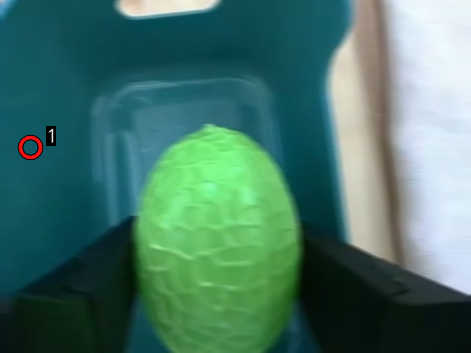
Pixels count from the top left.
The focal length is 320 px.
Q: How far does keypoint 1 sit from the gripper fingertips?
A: 7 centimeters
